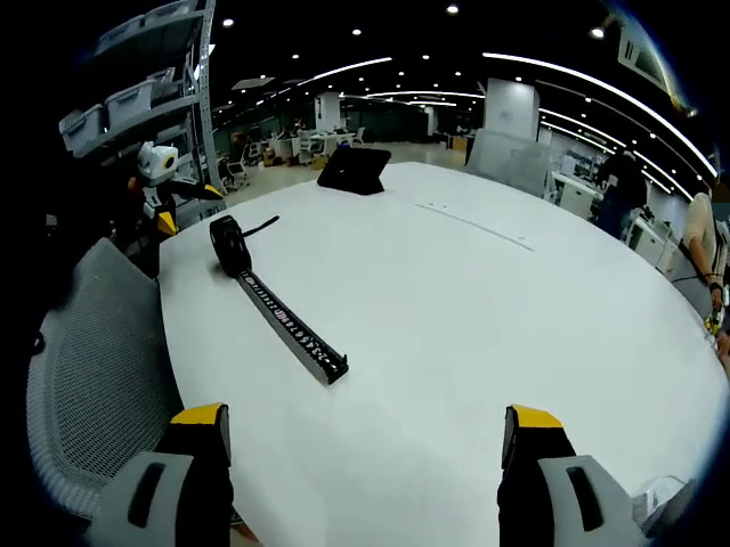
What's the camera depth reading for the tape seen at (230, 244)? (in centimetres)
Judging by eye, the tape seen at (230, 244) is 32.0 cm from the camera.
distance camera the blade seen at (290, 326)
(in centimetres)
The distance between the camera and the blade seen at (290, 326) comes out to 24.3 cm.
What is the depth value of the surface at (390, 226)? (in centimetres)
The surface at (390, 226) is at a depth of 43.5 cm.
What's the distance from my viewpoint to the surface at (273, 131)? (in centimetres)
The picture puts the surface at (273, 131) at a depth of 451.9 cm.
